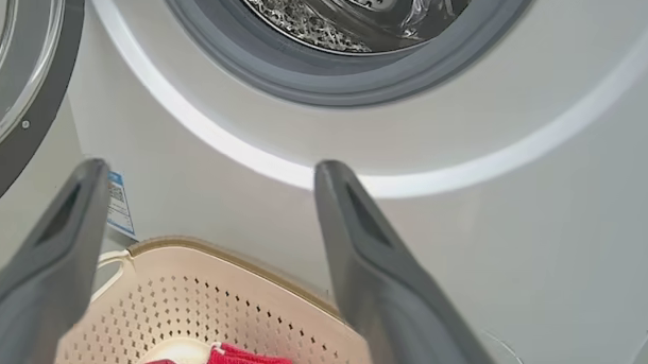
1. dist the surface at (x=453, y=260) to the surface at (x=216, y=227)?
roughly 24.7 cm
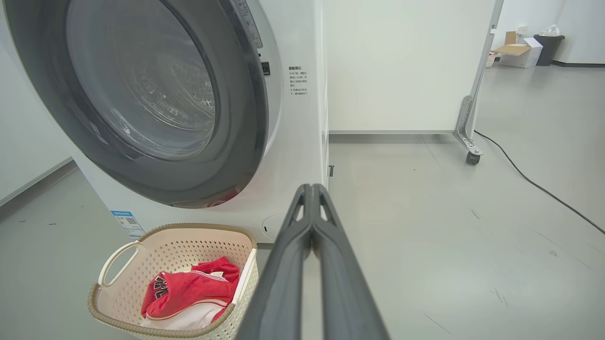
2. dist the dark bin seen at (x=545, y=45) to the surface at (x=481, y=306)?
roughly 313.6 cm
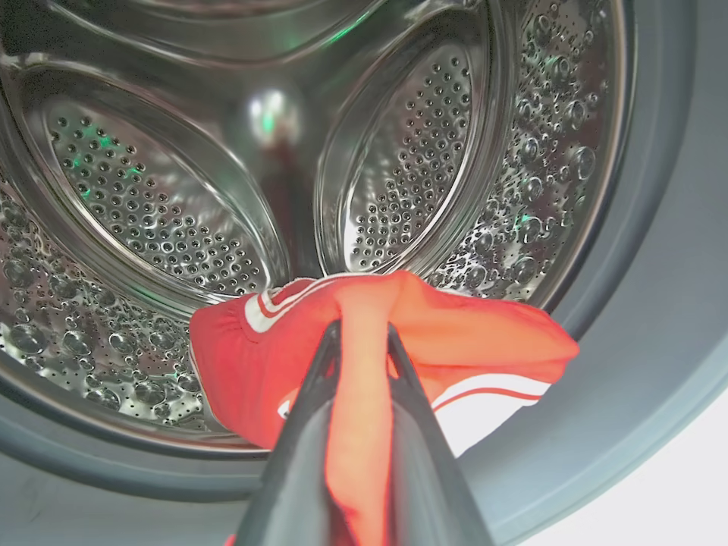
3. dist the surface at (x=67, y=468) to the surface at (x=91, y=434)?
roughly 1.6 cm
